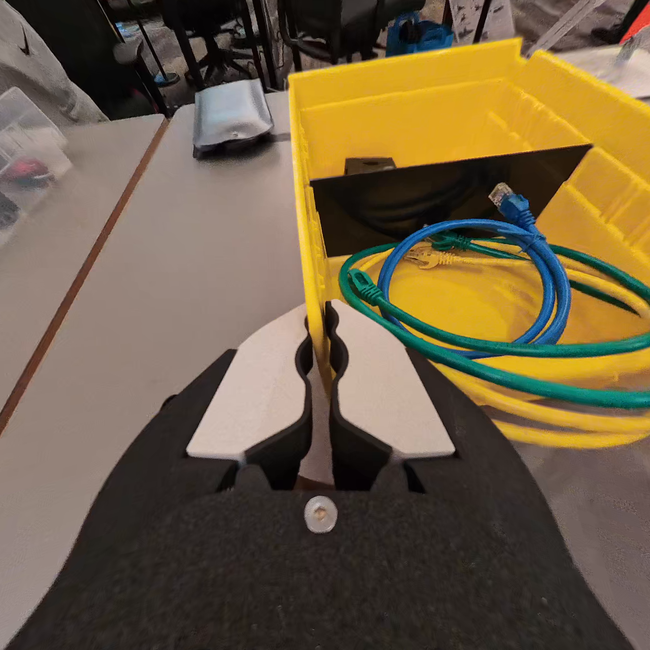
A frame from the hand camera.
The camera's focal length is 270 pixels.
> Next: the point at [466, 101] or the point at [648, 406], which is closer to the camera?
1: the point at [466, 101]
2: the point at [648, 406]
2
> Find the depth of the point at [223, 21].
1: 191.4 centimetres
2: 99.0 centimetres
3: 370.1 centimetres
1
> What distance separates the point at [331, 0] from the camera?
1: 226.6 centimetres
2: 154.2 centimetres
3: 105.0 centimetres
3
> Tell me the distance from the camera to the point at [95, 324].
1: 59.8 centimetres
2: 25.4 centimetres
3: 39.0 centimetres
2
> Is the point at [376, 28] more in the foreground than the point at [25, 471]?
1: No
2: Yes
1
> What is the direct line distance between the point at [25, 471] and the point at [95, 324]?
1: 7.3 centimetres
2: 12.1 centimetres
2
